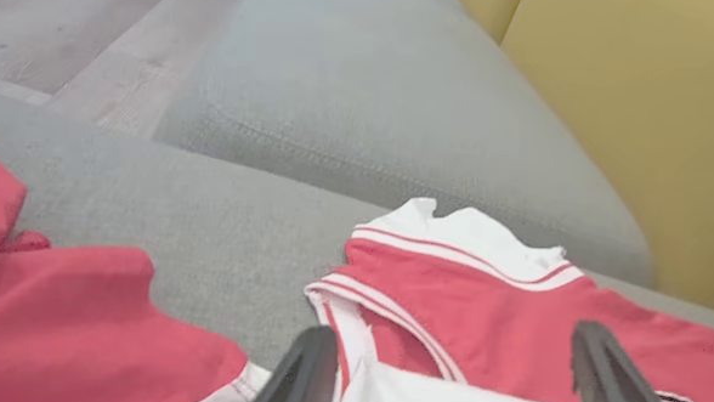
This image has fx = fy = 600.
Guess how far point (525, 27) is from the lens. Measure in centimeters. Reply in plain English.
Along the camera's viewing axis, point (525, 27) is 145.5 centimeters out.
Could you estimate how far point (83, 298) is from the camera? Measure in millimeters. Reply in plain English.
Measured from the camera, point (83, 298) is 208 millimeters away.
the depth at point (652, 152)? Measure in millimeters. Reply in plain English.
Point (652, 152) sits 803 millimeters from the camera.
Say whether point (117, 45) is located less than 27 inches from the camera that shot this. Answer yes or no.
No.
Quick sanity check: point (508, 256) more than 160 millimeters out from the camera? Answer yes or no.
Yes.
